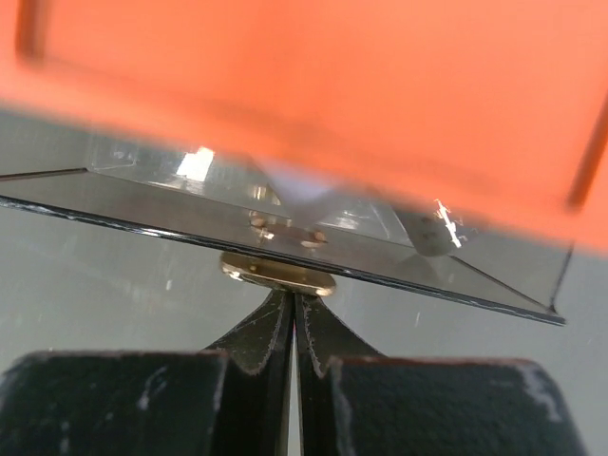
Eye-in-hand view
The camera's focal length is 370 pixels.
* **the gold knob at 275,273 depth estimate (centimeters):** 12
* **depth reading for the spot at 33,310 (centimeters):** 23
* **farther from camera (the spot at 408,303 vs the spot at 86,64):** spot at 408,303
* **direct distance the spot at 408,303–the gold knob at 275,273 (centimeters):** 16
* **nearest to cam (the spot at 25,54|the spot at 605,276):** spot at 25,54
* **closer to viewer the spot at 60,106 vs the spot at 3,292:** spot at 60,106
